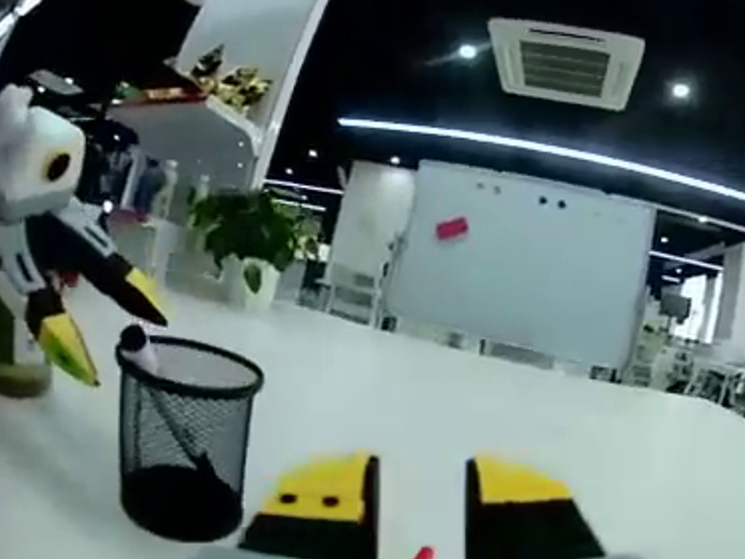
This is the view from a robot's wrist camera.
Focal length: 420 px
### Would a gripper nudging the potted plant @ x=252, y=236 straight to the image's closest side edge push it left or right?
left

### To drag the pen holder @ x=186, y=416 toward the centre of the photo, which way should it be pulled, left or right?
right

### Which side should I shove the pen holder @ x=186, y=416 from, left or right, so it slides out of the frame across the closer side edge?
right

